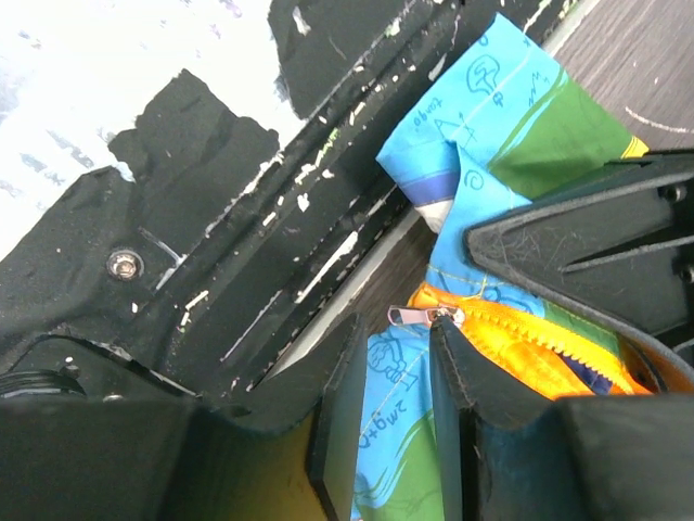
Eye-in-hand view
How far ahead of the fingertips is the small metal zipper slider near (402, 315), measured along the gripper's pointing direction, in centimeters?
1.9 cm
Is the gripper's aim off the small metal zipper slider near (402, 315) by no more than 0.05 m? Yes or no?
yes
